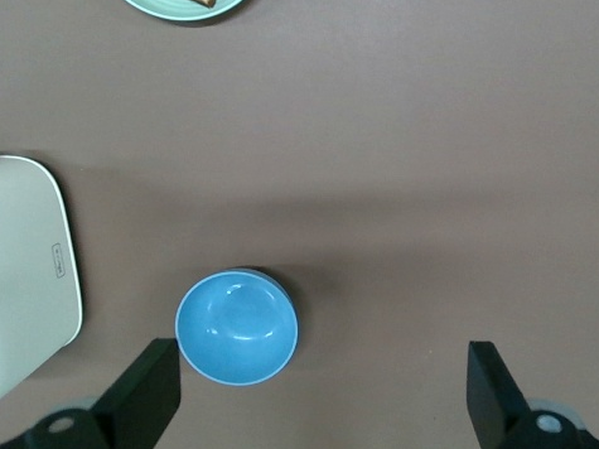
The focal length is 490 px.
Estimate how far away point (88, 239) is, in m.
0.578
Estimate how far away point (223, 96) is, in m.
0.549
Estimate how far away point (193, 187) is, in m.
0.568
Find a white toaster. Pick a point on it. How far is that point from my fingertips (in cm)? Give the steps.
Where the fingertips would meet: at (326, 351), depth ≈ 16.4 cm
White toaster: at (15, 293), depth ≈ 46.3 cm
Ahead = object depth - fingertip depth = 46.3 - 16.4 = 29.9 cm
Right of the fingertips ≈ -31.6 cm
Down from the fingertips ≈ 5.9 cm
Total distance = sqrt(ahead^2 + right^2 + down^2) = sqrt(29.9^2 + (-31.6)^2 + 5.9^2) = 43.9 cm
